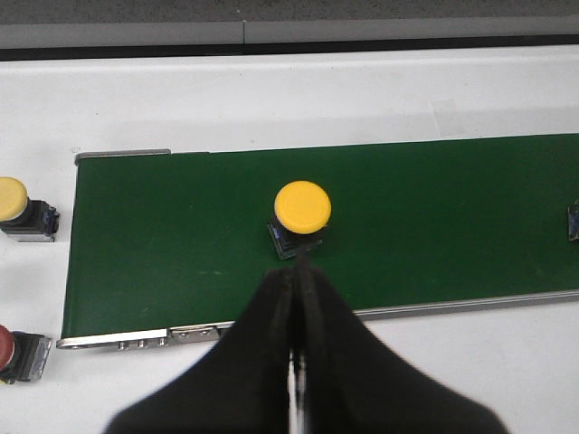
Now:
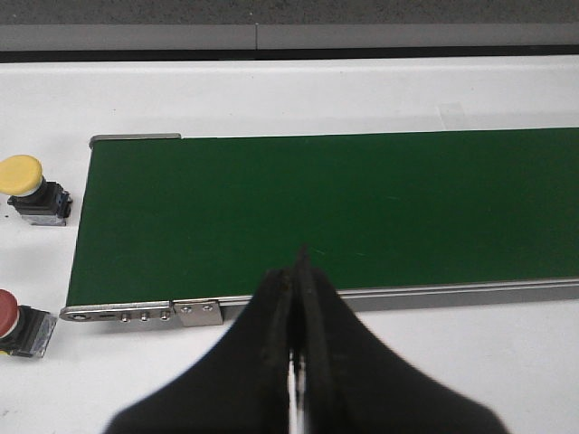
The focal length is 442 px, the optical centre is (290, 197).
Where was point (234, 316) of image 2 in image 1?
hidden
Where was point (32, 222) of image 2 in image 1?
[18, 240]
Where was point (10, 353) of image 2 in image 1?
[8, 381]
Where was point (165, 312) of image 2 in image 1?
[162, 339]
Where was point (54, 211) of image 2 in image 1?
[42, 230]
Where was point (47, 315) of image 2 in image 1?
[42, 338]
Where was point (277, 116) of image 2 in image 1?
[267, 117]
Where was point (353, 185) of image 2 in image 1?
[348, 200]
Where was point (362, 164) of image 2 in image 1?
[357, 176]
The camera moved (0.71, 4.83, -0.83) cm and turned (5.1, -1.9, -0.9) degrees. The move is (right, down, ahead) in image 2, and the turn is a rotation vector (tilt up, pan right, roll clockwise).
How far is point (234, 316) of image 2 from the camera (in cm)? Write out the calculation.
Match in image 1: hidden, so can't triangulate
Estimated depth ≈ 39.6 cm
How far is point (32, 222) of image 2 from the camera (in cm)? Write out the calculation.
Match in image 1: (18, 240)
Lens distortion: small
Corrected for the turn = (18, 240) rotated by (-5.1, 1.9, 0.9) degrees = (34, 275)
Parallax in y = 275 − 222 = 53 px
Pixels from centre = 275 − 197 = 78 px
Depth = (focal length × move down − pixels from centre × move ahead) / parallax = (442 × 4.83 − 78 × (-0.83)) / 53 = (2134.86 − (-64.74)) / 53 = 2199.6 / 53 = 41.5 cm
